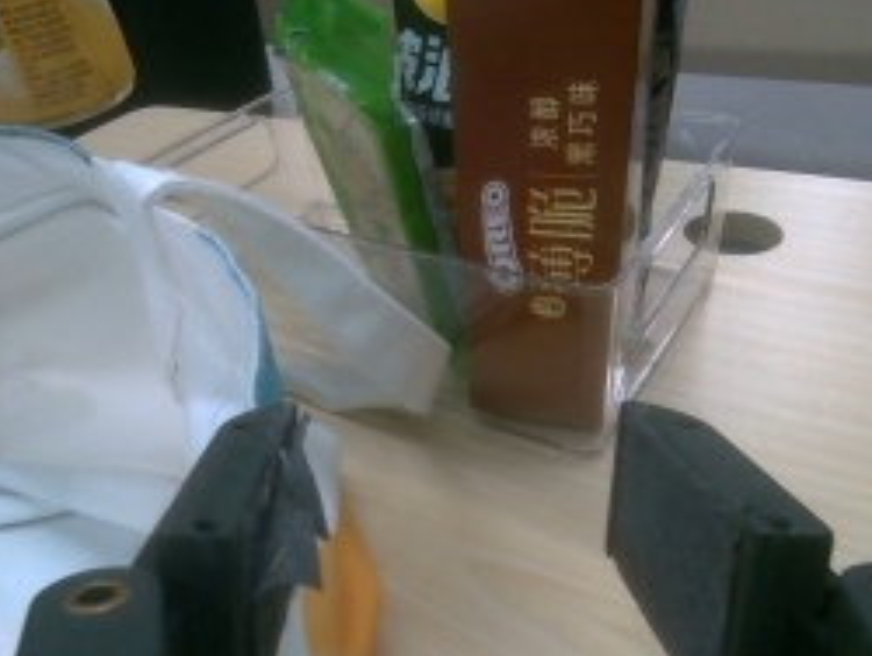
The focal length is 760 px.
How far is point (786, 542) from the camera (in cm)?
6.9
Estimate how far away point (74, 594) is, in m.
0.07
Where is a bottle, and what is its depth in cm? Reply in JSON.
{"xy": [40, 50], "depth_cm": 25.8}
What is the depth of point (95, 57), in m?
0.27
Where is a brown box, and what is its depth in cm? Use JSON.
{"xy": [545, 43], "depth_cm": 20.9}
